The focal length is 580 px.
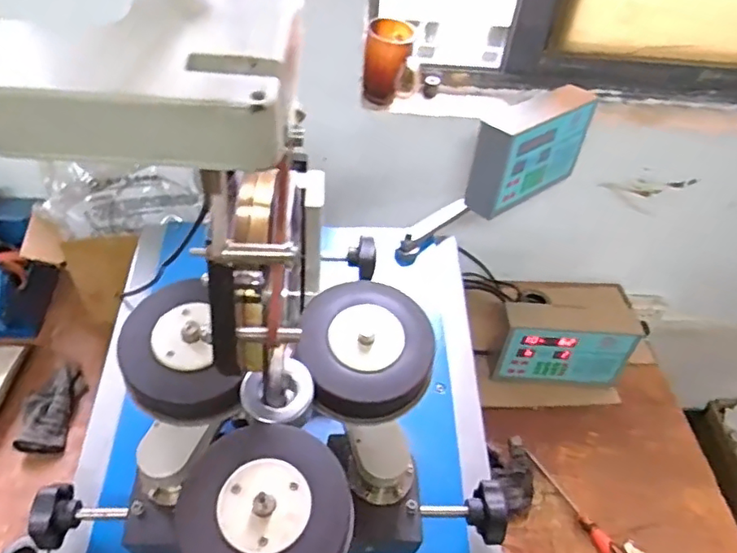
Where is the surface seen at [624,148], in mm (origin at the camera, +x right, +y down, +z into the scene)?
(464, -232, 1044)

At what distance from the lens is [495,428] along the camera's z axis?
998mm

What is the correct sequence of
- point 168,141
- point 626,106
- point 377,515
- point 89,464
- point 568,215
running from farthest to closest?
point 568,215 > point 626,106 > point 89,464 > point 377,515 > point 168,141

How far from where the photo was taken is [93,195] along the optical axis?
0.924m

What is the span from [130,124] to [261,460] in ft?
1.071

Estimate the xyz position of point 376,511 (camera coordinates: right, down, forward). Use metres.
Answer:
(0.008, 0.247, 0.607)

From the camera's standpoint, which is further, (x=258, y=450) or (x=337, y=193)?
(x=337, y=193)

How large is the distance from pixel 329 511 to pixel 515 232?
0.858 metres

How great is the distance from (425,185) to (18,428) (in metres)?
0.761

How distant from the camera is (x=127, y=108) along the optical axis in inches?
8.24

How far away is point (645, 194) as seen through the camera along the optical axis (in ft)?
3.578

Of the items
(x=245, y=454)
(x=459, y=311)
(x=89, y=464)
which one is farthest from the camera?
(x=459, y=311)

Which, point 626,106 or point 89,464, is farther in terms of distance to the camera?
point 626,106

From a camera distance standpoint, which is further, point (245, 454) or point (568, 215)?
point (568, 215)

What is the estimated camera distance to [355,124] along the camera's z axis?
0.972m

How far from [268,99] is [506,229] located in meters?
1.035

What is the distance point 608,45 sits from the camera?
3.215 ft

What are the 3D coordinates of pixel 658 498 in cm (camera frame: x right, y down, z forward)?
(45.7, 34.9, 90.6)

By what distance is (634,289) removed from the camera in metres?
1.276

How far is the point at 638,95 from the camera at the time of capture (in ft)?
3.360

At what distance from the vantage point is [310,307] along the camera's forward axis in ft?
1.858

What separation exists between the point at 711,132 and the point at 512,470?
681 mm

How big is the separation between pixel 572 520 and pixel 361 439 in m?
0.472
